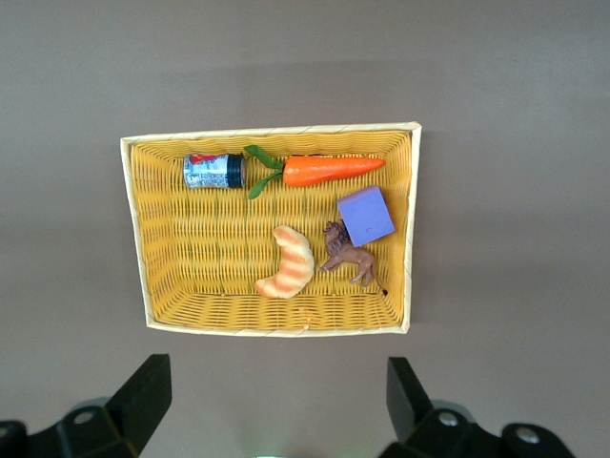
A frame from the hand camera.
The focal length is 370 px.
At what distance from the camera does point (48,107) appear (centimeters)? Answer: 54.3 cm
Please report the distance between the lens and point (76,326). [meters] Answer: 0.626 m
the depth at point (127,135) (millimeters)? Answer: 547 mm
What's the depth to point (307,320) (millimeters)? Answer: 550 mm
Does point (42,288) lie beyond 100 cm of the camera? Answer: nope
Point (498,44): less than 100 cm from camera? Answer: yep
